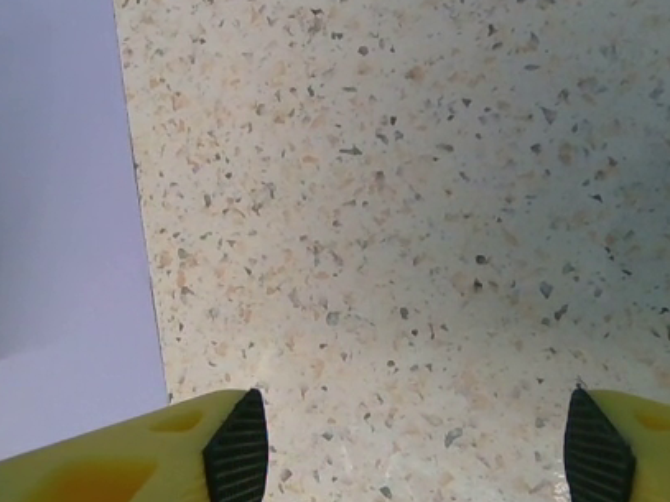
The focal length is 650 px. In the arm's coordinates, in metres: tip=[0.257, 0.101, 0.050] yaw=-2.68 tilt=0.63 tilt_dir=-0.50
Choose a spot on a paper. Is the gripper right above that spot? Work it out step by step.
Paper: pixel (13, 257)
Going straight down, the gripper lands at: (494, 358)
Offset right in the image: about -0.145 m
Offset up in the image: about 0.018 m
Image right, in the arm's axes = (cos(yaw), sin(yaw)) = (cos(-2.68), sin(-2.68)) = (-0.895, -0.445)
Image up, in the arm's axes = (-sin(yaw), cos(yaw)) = (0.445, -0.895)
Move = offset right * image right + offset up * image up = -0.145 * (-0.895, -0.445) + 0.018 * (0.445, -0.895) = (0.138, 0.048) m
Goal = tip + move = (0.257, 0.101) + (0.138, 0.048) = (0.395, 0.149) m
Distance to move = sqrt(0.138^2 + 0.048^2) = 0.146 m
Lined up (within 0.02 m)? 0.146 >= 0.02, so no
